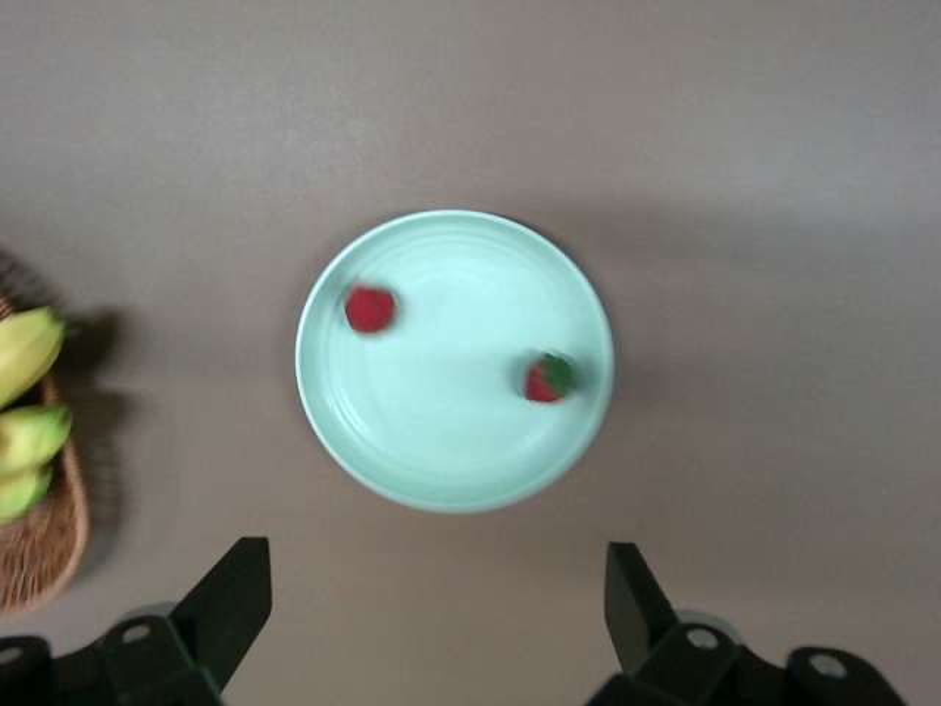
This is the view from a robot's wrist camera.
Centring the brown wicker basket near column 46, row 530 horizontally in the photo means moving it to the right.
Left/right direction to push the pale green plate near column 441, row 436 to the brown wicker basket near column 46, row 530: left.
